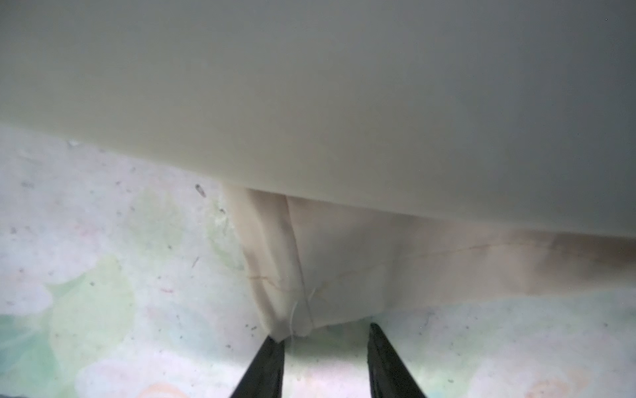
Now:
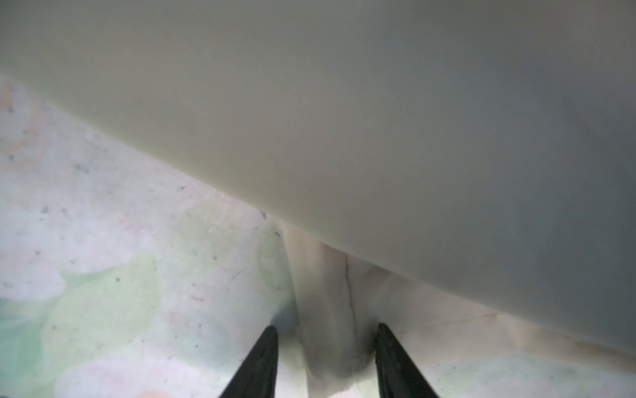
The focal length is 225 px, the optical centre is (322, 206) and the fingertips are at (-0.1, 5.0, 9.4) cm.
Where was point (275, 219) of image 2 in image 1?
[216, 194]
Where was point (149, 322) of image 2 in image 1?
[132, 320]
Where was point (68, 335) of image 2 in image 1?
[70, 340]
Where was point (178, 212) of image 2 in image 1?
[122, 208]
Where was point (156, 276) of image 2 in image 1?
[123, 274]
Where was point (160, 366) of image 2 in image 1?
[156, 360]
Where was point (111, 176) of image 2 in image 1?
[54, 186]
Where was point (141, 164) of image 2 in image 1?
[75, 168]
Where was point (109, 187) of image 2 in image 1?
[56, 197]
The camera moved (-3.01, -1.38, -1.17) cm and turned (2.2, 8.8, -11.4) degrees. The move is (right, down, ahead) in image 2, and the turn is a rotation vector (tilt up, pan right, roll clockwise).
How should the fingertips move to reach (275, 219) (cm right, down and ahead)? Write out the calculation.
In image 1: (216, 194)
Lens distortion: small
Corrected for the turn = (216, 194) rotated by (-2.2, -8.8, 11.4) degrees = (175, 176)
Disparity in x = 175 − 275 = -100 px
Pixels from centre = 175 − 322 = -147 px
Depth = (focal length × move right − pixels from centre × move ahead) / disparity = (225 × (-3.01) − (-147) × (-1.17)) / (-100) = (-677.25 − 171.99) / (-100) = -849.24 / (-100) = 8.5 cm
Right of the camera = (x − centre x) × depth / focal length = (275 − 322) × 8.5 / 225 = -1.8 cm
Down from the camera = (y − centre y) × depth / focal length = (219 − 206) × 8.5 / 225 = 0.5 cm
From the fingertips = (right, down, depth) − fingertips = (-1.8, 0.5, 8.5) − (-0.1, 5.0, 9.4) = (-1.7, -4.5, -0.9) cm
If I closed now, would that point be between the fingertips? no
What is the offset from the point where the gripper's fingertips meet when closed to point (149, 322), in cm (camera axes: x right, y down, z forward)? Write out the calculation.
In image 1: (132, 320)
Lens distortion: small
Corrected for the turn = (132, 320) rotated by (-2.2, -8.8, 11.4) degrees = (33, 300)
Disparity in x = 33 − 149 = -116 px
Pixels from centre = 33 − 322 = -289 px
Depth = (focal length × move right − pixels from centre × move ahead) / disparity = (225 × (-3.01) − (-289) × (-1.17)) / (-116) = (-677.25 − 338.13) / (-116) = -1015.38 / (-116) = 8.8 cm
Right of the camera ≈ -6.8 cm
Down from the camera ≈ 4.3 cm
From the fingertips = (right, down, depth) − fingertips = (-6.8, 4.3, 8.8) − (-0.1, 5.0, 9.4) = (-6.7, -0.7, -0.6) cm
If I closed now, would that point be between the fingertips? no
